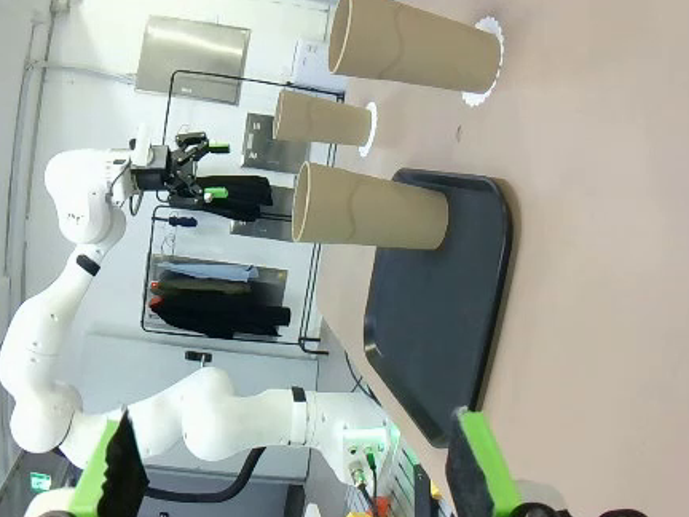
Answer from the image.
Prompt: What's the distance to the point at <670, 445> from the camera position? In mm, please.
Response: 278

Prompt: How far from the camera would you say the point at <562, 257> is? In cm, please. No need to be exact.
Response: 41

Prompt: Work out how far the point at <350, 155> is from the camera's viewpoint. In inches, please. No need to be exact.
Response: 43

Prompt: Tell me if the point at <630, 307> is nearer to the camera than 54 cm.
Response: yes

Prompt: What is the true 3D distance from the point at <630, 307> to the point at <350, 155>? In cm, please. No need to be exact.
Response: 81

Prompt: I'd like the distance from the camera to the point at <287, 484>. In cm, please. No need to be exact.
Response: 482

